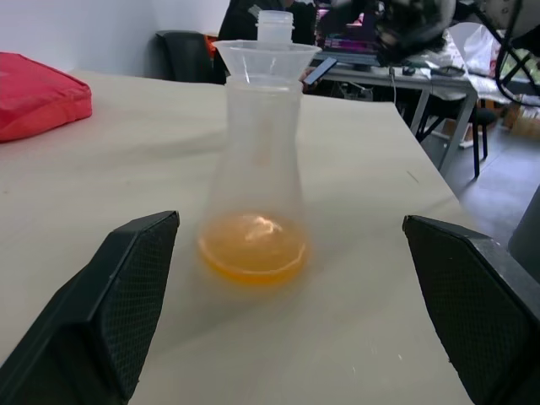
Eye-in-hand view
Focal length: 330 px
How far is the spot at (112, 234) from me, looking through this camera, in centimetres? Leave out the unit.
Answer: 7.5
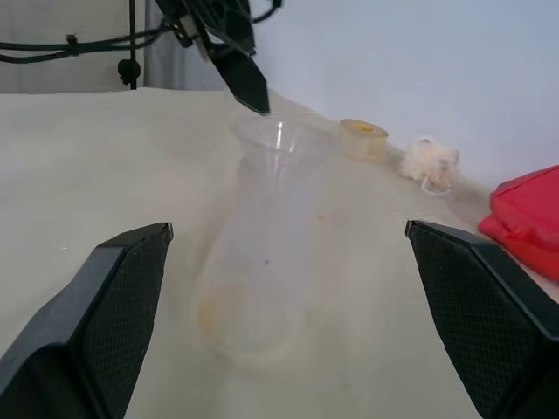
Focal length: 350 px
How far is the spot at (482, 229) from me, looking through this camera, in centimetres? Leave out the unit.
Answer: 53.5
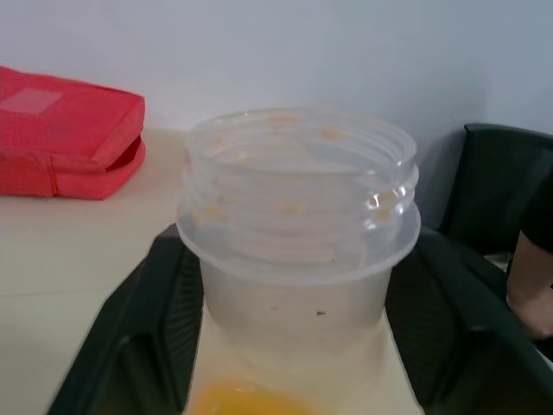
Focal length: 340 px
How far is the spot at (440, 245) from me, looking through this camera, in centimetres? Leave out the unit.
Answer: 7.3
